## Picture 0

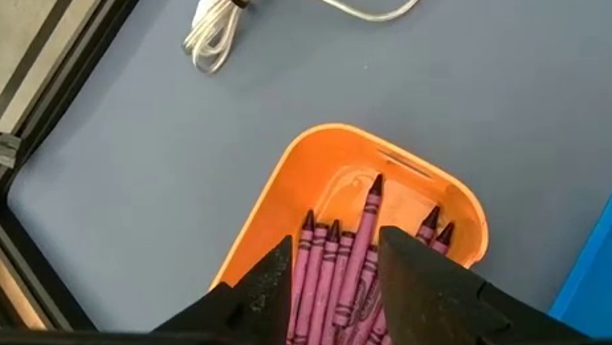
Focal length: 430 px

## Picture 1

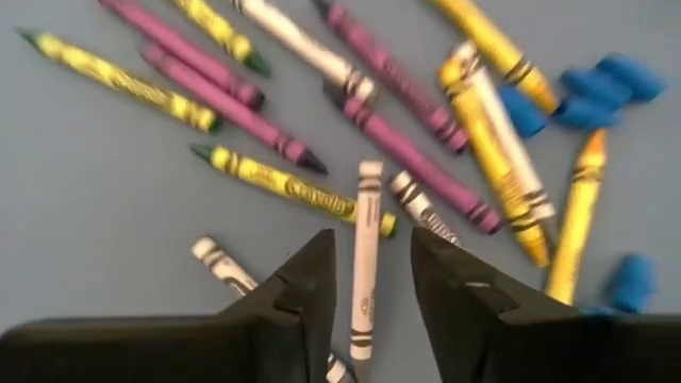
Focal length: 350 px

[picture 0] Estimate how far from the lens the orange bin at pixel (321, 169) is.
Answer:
~9.8 inches
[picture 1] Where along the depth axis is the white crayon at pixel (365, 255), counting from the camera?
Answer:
~5.3 inches
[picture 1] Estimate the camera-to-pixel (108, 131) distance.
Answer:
~5.7 inches
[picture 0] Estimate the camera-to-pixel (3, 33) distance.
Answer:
~60.1 inches
